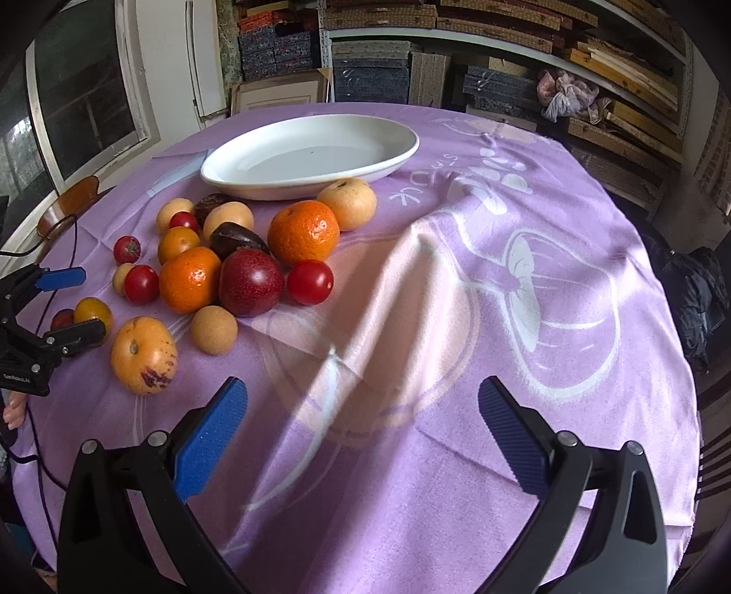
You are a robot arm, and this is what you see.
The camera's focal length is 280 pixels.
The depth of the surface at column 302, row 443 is 0.122 m.
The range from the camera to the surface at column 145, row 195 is 0.319 m.
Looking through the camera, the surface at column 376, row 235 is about 0.218 m away.
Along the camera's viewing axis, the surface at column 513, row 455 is 0.074 m out.
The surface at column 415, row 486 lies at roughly 0.104 m from the camera.
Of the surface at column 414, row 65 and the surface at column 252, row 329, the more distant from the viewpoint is the surface at column 414, row 65.
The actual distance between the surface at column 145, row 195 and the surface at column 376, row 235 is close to 0.382 m.
